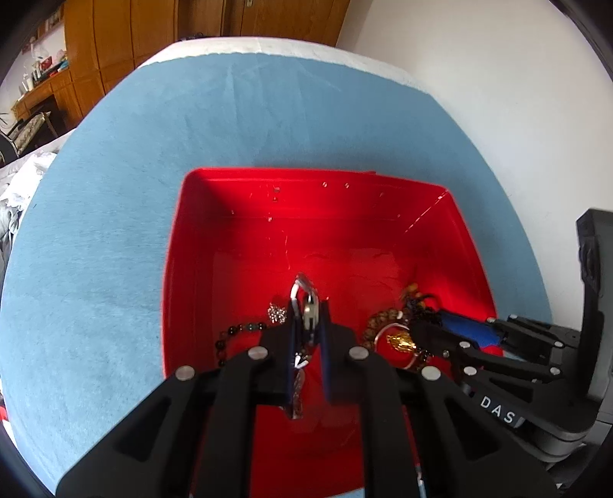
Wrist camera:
3D dist point (397,125) to point (441,421) ... 47.4cm
3D dist point (454,119) to point (326,429) ... 88.5cm
3D dist point (414,93) to point (464,186) ... 43.3cm
distance camera to point (454,119) ... 59.1cm
point (441,421) z distance from camera ... 4.5cm
point (217,315) z-depth ... 17.4cm
point (414,93) range from camera ... 55.8cm
distance from camera to point (326,429) ... 15.0cm
